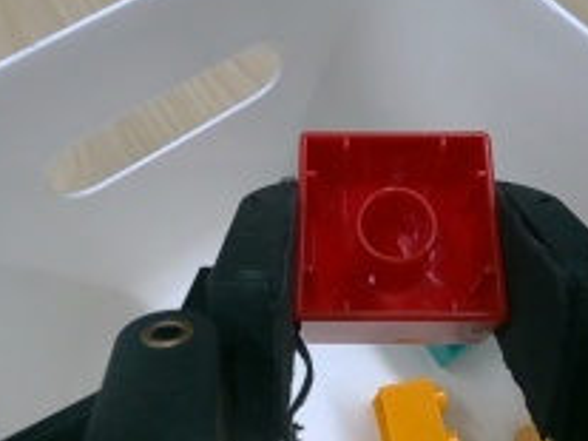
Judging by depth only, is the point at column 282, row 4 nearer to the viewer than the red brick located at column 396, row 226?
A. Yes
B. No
B
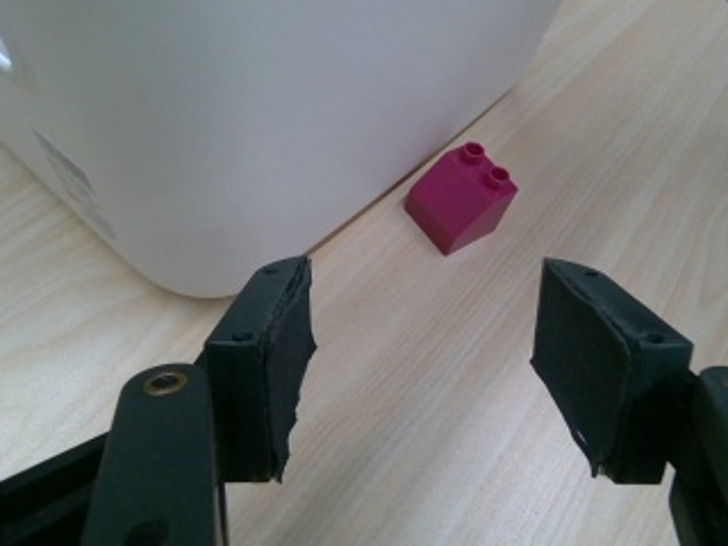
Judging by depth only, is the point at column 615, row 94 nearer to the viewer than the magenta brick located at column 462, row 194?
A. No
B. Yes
A
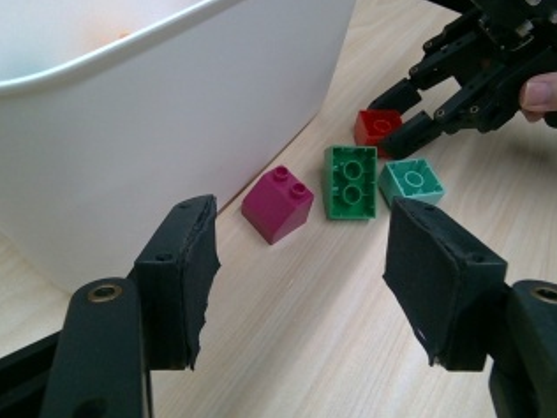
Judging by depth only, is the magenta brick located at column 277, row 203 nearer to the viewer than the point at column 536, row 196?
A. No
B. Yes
B
